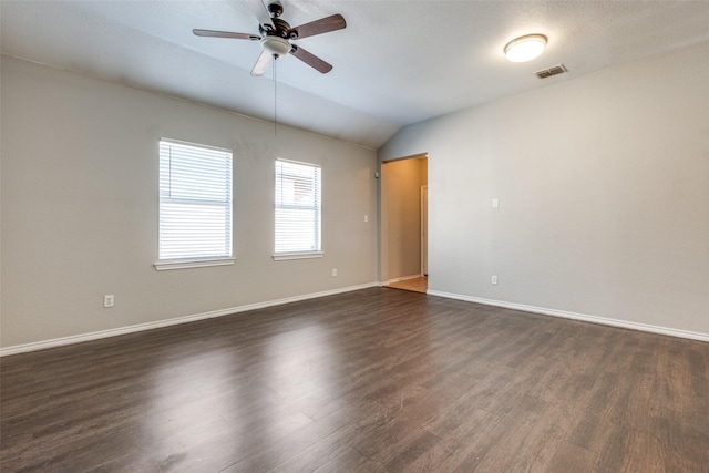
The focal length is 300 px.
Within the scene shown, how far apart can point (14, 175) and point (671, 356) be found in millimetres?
6144

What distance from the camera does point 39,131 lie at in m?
2.88

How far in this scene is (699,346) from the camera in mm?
2939

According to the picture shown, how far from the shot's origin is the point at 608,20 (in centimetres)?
271

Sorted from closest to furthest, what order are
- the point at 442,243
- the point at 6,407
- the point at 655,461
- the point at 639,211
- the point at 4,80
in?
the point at 655,461 → the point at 6,407 → the point at 4,80 → the point at 639,211 → the point at 442,243

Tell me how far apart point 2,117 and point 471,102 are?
5.30 meters

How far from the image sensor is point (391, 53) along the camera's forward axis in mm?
3209

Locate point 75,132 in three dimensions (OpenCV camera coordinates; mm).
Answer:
(-2802, -1047, 3055)

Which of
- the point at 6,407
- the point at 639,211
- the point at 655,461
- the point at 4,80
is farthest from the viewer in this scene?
the point at 639,211

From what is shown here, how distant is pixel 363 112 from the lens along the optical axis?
16.3 ft

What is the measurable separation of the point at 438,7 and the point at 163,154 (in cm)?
330

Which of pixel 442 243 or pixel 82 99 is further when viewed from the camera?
pixel 442 243

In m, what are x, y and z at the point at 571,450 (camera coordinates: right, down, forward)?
(1.11, 1.10, 1.56)

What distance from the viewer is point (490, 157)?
457 centimetres

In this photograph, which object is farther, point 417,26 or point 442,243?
point 442,243

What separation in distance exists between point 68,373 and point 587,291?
5.33 metres

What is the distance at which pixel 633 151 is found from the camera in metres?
3.43

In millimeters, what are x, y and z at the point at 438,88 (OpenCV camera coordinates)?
(1112, -1974, 4039)

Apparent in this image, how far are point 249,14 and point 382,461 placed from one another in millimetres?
3399

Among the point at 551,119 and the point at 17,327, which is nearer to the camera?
the point at 17,327

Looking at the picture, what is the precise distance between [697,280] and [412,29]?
3809 millimetres

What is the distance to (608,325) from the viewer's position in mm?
3561

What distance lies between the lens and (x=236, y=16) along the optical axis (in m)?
2.64
